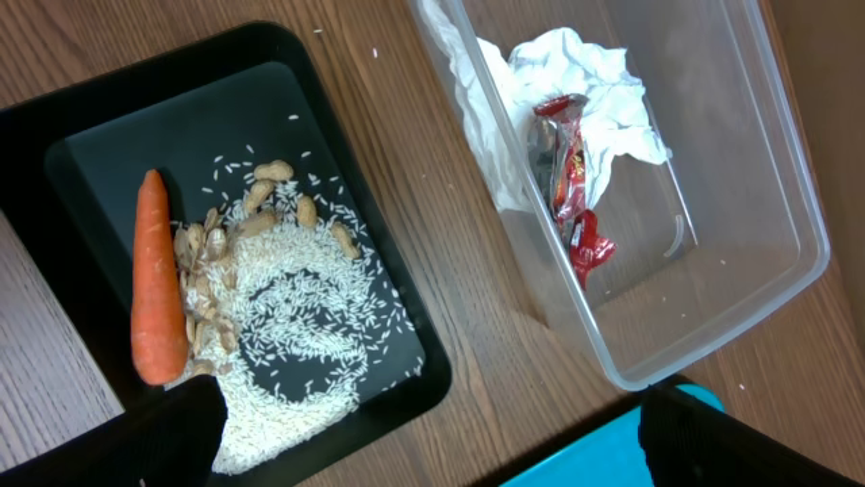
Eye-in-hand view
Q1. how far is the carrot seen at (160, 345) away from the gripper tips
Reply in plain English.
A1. Distance is 24.3 cm.

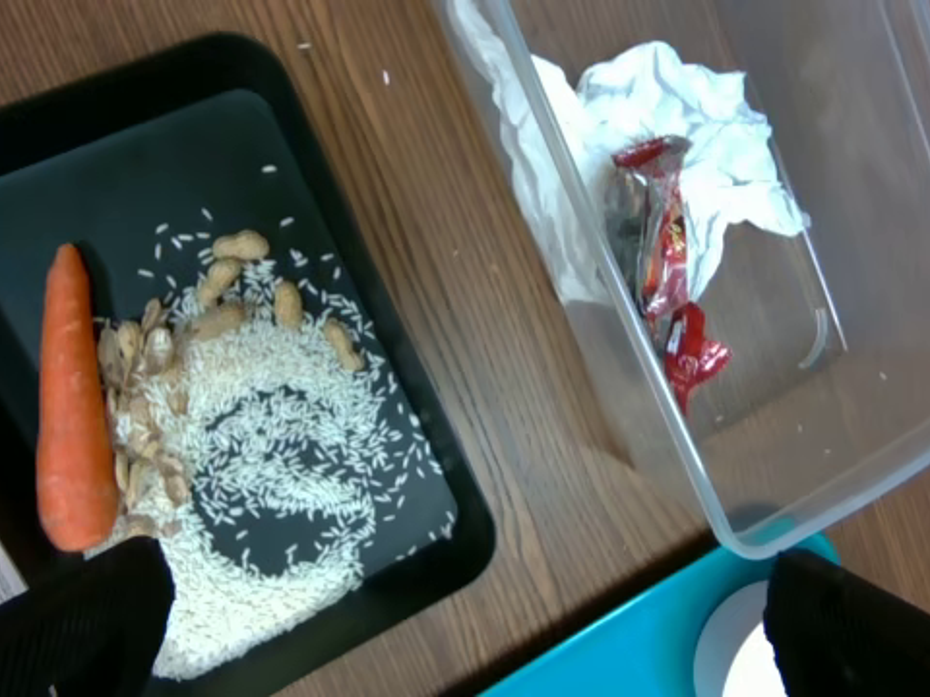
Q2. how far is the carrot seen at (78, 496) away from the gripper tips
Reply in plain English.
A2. Distance is 24.4 cm.

